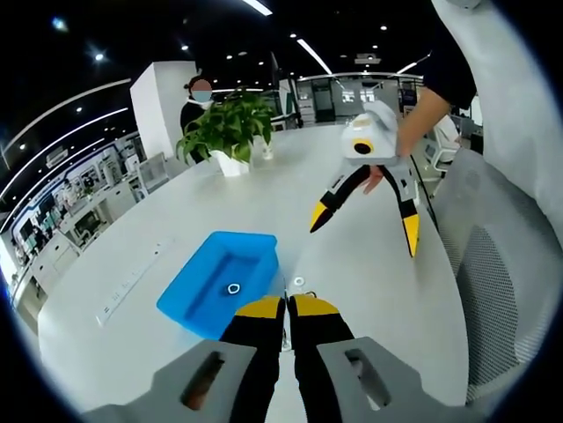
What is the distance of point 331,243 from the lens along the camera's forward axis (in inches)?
12.01

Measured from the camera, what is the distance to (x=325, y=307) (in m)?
0.086

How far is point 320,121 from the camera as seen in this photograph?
528.9 cm

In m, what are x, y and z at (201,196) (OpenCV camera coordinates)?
(-0.295, -0.054, 0.604)

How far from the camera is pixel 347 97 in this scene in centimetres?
468.4

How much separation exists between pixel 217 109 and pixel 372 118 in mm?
606

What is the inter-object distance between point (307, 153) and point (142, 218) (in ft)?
2.461

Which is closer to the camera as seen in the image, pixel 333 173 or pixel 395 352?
pixel 395 352

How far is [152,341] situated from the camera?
172mm

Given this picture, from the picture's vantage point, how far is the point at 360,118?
0.687 ft

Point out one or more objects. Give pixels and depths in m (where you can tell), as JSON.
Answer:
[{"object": "potted plant", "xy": [230, 128], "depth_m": 0.550}, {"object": "mesh chair", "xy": [501, 292]}]

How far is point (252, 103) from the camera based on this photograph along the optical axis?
58.8cm

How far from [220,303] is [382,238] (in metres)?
0.279

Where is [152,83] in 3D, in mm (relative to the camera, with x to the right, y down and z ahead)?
(-2180, -2117, 1894)

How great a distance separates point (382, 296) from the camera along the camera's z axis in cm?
19.8

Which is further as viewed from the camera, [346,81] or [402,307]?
[346,81]

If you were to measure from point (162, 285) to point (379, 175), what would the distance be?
1.415 ft

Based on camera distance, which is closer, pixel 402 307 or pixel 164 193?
pixel 402 307
